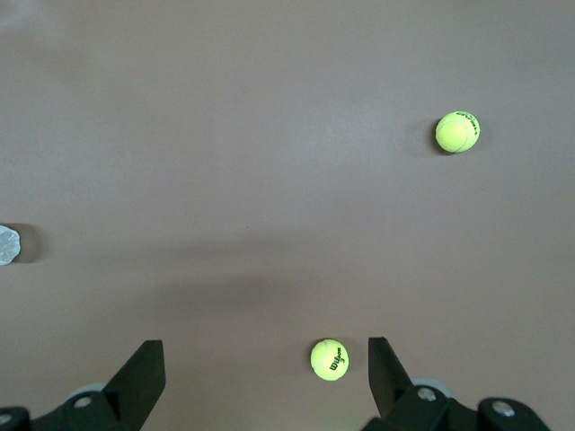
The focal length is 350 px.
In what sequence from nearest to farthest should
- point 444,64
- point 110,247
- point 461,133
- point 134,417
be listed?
point 134,417, point 461,133, point 444,64, point 110,247

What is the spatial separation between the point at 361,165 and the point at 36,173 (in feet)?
1.966

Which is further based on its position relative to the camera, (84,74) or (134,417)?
(84,74)

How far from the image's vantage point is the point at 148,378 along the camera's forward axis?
133mm

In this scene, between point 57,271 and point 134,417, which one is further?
point 57,271

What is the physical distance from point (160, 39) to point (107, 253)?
1.322ft

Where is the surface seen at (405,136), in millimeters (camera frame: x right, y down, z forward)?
(206, -142, 615)

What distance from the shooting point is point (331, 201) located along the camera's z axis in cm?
63.1

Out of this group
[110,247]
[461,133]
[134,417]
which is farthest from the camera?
[110,247]

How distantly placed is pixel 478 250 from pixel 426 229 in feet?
0.344

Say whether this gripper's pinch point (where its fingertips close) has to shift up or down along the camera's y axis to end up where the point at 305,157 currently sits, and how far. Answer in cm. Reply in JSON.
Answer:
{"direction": "up", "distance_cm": 16.6}

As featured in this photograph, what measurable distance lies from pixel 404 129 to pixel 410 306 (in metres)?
0.325

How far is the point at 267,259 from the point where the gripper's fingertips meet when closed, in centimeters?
48.3

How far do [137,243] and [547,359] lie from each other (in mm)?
802

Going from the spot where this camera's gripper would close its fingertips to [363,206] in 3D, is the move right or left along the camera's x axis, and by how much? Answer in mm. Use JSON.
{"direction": "right", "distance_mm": 145}

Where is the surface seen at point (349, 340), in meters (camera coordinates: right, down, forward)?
(0.115, 0.235, 0.657)

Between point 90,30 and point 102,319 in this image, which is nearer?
point 90,30

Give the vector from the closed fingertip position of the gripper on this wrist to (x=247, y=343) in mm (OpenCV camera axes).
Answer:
(-69, 182, 499)

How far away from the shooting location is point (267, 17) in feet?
1.968

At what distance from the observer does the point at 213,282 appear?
2.141ft

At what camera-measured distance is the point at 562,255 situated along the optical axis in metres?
0.629

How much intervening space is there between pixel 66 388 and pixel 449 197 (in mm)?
824

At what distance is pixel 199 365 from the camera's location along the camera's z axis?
67.0 cm

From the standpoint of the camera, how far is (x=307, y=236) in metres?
0.639

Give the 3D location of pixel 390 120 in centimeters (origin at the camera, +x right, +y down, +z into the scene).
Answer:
(17.8, -17.0, 61.2)

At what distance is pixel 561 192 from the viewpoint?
61.6 centimetres

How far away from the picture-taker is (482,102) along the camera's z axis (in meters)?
0.604
